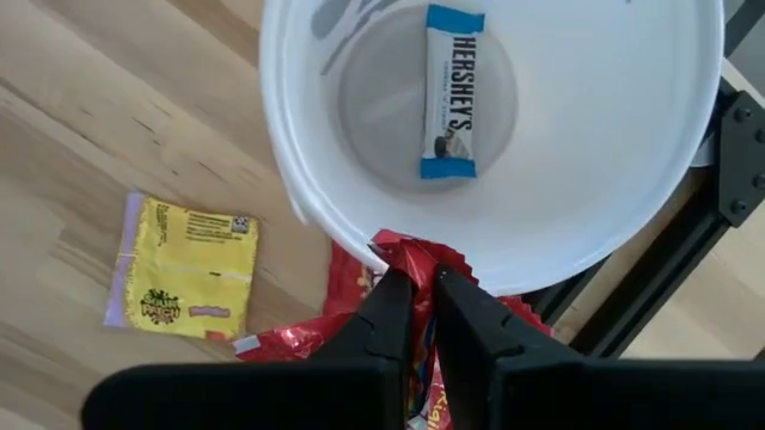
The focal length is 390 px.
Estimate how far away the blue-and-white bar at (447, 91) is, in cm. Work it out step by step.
Actual size ≈ 2.8 cm
Edge pixels: (426, 91), (474, 93)
Size in the image = √((474 − 426)² + (93 − 91)²) = 48 px
Distance from the camera = focal length × actual size / size in the image = 390 × 2.8 / 48 = 22.8 cm
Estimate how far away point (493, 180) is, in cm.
23.9
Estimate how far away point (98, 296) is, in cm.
23.6
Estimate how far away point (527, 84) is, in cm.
23.0
